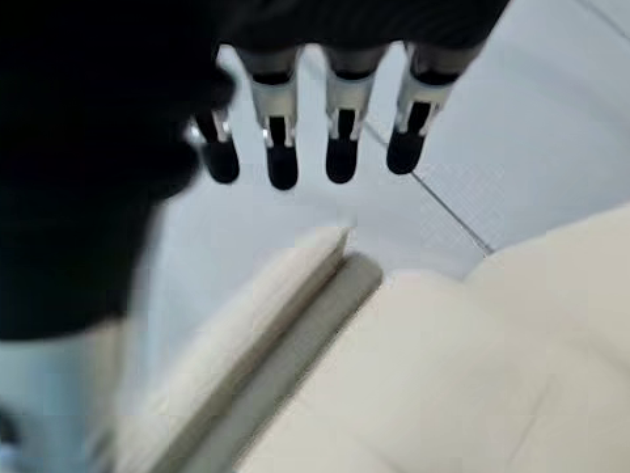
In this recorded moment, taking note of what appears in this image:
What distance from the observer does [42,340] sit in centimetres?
9.2

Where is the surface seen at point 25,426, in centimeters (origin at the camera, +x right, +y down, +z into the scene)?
(-7.8, 5.1, 11.1)

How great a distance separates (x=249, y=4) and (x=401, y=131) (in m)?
0.12

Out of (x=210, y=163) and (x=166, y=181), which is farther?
(x=210, y=163)

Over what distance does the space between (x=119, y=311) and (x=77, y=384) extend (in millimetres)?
27

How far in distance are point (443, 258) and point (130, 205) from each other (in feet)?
2.75

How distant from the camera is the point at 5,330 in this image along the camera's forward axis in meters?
0.09

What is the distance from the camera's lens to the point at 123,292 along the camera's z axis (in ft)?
0.31

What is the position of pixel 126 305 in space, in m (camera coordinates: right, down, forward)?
(-0.044, 0.016, 0.098)

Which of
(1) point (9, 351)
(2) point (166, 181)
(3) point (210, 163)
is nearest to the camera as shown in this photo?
(2) point (166, 181)

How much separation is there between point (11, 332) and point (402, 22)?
10.0 centimetres

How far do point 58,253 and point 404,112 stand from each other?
4.52 inches

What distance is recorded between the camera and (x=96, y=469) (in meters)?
0.13

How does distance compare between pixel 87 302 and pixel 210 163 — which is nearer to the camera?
pixel 87 302

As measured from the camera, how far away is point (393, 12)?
0.07m

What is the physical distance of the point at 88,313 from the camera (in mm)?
91

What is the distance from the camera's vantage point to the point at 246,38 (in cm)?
7.8

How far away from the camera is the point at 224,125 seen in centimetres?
17.2

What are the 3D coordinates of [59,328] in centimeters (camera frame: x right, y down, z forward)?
(-5.6, 2.0, 9.1)

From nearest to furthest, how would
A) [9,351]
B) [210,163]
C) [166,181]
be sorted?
1. [166,181]
2. [9,351]
3. [210,163]

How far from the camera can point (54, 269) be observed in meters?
0.08

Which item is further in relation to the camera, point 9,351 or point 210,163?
point 210,163

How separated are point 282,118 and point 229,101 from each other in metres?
0.10
